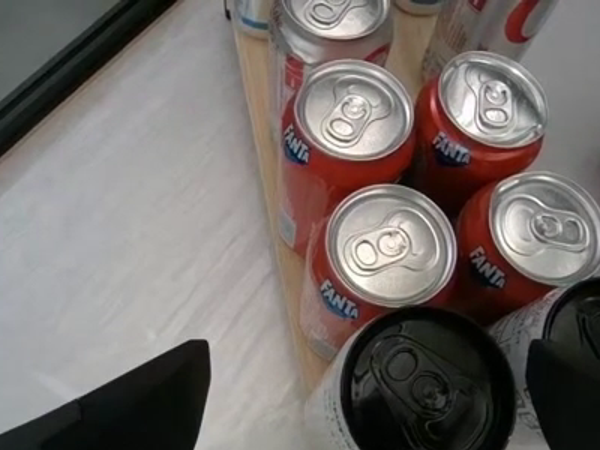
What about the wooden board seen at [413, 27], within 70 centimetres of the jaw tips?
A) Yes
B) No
A
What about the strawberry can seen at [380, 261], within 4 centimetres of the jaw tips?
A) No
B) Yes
A
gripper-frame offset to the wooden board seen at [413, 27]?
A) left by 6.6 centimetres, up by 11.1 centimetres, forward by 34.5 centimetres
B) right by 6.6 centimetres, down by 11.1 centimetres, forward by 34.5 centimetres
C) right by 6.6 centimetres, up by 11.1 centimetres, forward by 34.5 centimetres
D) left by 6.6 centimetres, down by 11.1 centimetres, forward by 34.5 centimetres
C
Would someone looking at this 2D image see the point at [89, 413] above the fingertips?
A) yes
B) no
B
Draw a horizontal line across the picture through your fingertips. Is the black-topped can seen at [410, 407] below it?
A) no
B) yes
B
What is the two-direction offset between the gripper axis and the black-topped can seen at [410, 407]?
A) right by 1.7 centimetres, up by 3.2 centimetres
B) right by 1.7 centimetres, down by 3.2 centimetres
B
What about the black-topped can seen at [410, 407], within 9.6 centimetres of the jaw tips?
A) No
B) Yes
B
